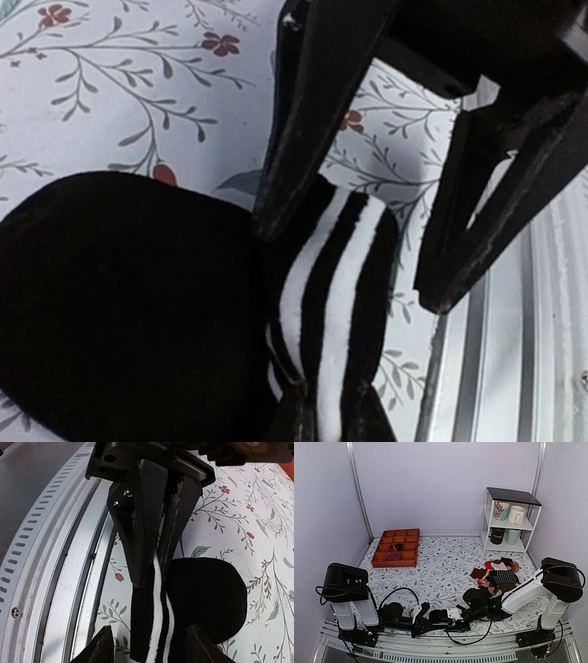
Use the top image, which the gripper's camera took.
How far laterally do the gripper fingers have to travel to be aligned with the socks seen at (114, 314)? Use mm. left by 51 millimetres
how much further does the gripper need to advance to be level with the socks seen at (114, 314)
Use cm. about 0.8 centimetres
